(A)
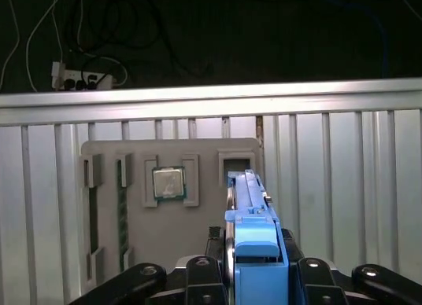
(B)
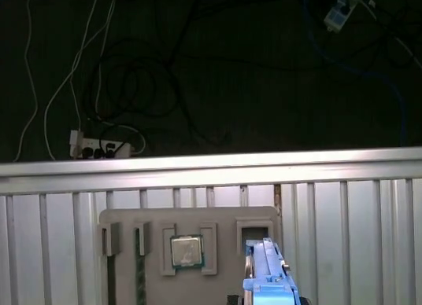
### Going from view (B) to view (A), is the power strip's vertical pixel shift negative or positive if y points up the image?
Positive

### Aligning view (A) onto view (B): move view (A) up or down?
Down

